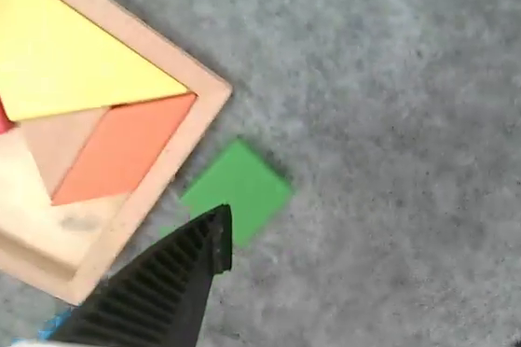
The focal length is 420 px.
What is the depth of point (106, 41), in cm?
16.2
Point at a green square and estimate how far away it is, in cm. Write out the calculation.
Pixel: (239, 185)
Endpoints: (207, 169), (265, 224)
Size in the image = √((265 − 207)² + (224 − 169)²) = 80 px
Physical size ≈ 3.8 cm
Depth = focal length × physical size ÷ size in the image = 420 × 3.8 ÷ 80 = 19.9 cm
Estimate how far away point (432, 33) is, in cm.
18.6
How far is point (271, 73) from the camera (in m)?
0.18
